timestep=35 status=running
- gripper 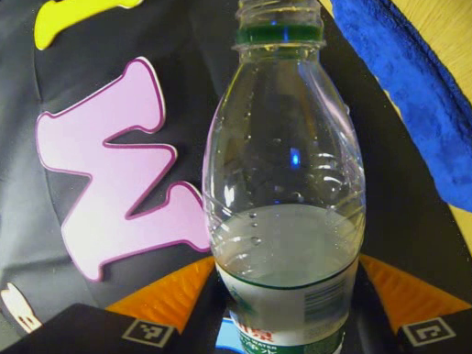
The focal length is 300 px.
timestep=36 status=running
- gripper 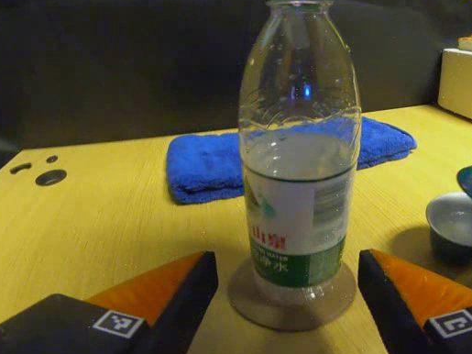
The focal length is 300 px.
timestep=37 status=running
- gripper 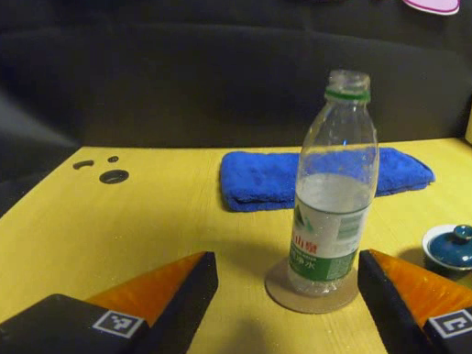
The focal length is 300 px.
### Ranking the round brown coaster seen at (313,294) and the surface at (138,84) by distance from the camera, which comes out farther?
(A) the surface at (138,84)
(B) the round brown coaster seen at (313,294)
(A) the surface at (138,84)

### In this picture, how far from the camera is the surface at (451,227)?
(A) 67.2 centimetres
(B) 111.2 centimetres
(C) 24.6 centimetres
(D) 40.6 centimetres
(C) 24.6 centimetres

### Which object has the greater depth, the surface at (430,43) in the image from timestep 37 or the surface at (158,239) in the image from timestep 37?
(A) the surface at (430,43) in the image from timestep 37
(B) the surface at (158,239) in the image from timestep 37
(A) the surface at (430,43) in the image from timestep 37

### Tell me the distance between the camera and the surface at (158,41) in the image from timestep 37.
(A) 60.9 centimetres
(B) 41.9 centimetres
(B) 41.9 centimetres

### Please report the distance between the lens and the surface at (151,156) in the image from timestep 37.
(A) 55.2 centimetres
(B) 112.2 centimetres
(A) 55.2 centimetres

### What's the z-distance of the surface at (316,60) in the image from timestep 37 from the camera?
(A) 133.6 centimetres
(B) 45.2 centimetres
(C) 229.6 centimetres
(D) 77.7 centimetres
(B) 45.2 centimetres

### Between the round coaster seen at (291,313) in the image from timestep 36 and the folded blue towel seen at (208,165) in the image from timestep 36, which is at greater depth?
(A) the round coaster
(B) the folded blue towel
(B) the folded blue towel

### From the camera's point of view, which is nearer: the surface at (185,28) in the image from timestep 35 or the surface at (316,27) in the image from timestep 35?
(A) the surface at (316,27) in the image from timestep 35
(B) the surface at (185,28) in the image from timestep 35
(A) the surface at (316,27) in the image from timestep 35

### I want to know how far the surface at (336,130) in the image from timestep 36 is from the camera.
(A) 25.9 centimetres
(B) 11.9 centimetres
(B) 11.9 centimetres

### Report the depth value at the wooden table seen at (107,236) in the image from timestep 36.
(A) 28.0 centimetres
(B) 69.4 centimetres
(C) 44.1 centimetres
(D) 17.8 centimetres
(A) 28.0 centimetres

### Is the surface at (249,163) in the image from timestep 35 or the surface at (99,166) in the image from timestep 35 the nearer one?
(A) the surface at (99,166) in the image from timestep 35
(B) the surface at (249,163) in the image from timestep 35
(B) the surface at (249,163) in the image from timestep 35

